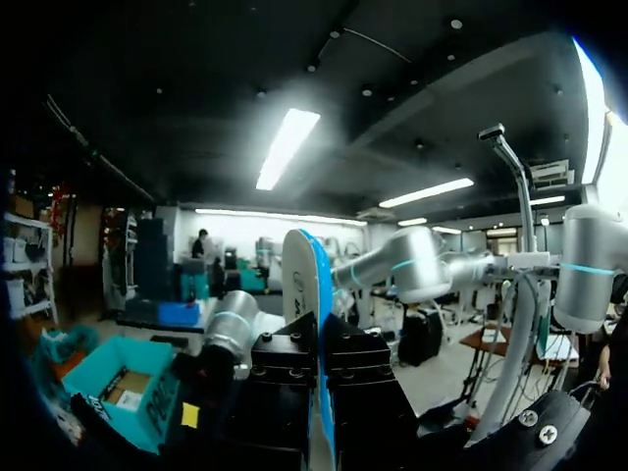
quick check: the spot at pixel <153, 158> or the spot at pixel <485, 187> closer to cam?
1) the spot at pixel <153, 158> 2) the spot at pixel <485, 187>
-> 1) the spot at pixel <153, 158>
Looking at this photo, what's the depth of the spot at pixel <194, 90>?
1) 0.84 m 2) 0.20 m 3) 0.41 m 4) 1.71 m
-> 4) 1.71 m
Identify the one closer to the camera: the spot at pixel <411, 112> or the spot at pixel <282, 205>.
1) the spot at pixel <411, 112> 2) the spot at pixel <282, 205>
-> 1) the spot at pixel <411, 112>
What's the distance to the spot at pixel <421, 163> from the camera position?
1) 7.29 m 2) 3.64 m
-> 2) 3.64 m
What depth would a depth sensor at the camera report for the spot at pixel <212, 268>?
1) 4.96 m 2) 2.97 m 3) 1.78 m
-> 1) 4.96 m
